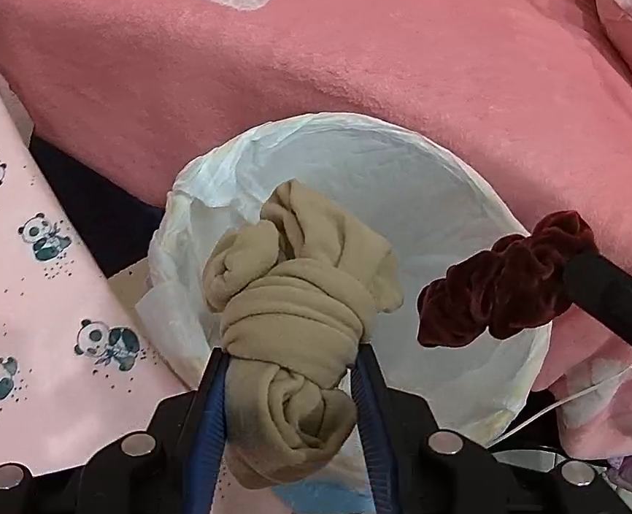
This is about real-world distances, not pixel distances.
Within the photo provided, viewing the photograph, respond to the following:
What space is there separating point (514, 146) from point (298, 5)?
0.715 ft

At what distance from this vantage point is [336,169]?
0.35 meters

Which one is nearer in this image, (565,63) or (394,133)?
(394,133)

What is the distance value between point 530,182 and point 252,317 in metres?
0.28

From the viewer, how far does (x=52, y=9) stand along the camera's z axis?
0.32 metres

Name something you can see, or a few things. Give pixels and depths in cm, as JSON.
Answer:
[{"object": "knotted beige cloth", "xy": [295, 308], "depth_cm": 11.3}, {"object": "white-lined trash bin", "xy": [474, 198], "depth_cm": 31.9}, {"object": "scrunchie", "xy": [503, 290], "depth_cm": 14.1}, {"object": "pink blanket-covered bed", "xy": [284, 9], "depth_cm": 34.1}]

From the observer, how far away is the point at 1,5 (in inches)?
12.83

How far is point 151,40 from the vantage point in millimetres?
325

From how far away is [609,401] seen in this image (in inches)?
16.54

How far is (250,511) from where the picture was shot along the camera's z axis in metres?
0.18

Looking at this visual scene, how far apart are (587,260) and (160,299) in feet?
0.61

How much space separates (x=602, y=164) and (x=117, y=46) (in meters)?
0.45

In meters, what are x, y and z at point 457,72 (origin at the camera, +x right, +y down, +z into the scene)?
(0.123, -0.157, 0.349)

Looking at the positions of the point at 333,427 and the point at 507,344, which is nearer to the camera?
the point at 333,427

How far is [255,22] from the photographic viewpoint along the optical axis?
1.051ft

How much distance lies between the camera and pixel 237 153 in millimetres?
271

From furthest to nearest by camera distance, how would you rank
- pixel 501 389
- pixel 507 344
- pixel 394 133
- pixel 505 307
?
pixel 394 133, pixel 507 344, pixel 501 389, pixel 505 307

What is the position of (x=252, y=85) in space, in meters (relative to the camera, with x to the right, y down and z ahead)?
(-0.049, -0.135, 0.334)
